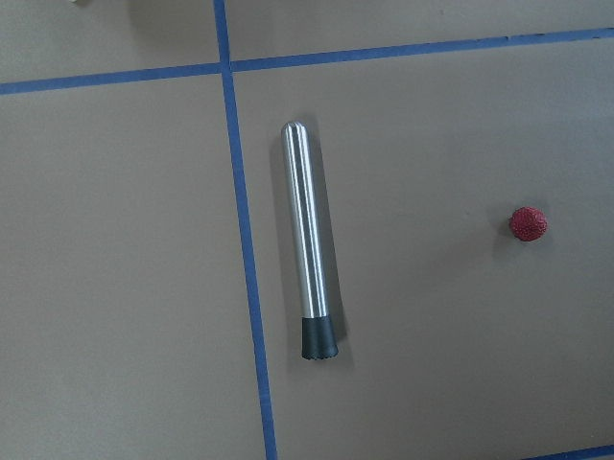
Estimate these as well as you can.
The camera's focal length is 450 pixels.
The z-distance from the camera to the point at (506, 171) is 42 centimeters.
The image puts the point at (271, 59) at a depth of 41 centimeters.
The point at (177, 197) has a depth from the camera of 40 centimeters.
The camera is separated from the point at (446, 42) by 42 centimeters.
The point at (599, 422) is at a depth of 42 centimeters.
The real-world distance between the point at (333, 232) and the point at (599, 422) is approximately 31 centimeters.
